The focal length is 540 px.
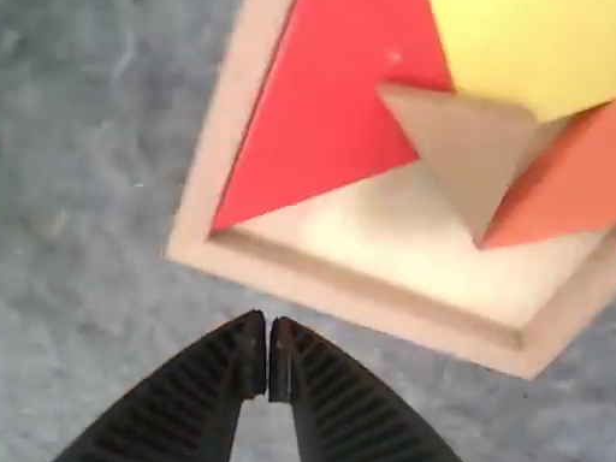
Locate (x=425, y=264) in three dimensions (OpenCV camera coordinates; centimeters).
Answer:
(3.4, 1.0, 15.9)

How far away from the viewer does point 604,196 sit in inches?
5.34

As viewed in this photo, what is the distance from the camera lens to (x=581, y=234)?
0.487ft

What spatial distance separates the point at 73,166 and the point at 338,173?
0.241 feet

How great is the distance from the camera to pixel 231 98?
129mm

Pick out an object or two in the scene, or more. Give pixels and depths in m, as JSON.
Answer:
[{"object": "red triangle", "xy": [327, 112], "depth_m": 0.128}, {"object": "square wooden tray", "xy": [369, 302], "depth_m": 0.160}]

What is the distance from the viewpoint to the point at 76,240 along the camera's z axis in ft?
0.536

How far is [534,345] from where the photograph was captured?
0.541 feet

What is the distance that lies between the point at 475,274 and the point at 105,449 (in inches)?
4.43

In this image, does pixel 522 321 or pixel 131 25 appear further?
pixel 522 321

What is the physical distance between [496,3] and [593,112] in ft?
0.118

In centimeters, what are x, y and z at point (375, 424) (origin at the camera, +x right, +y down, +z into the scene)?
(1.2, 3.4, 9.5)

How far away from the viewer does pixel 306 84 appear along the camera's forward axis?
0.409 ft

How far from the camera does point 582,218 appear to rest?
0.457 ft

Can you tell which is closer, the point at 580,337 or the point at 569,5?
the point at 569,5

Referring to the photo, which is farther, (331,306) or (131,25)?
(331,306)

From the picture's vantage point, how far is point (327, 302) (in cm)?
15.9

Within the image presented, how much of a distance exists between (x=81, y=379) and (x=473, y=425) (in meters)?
0.144
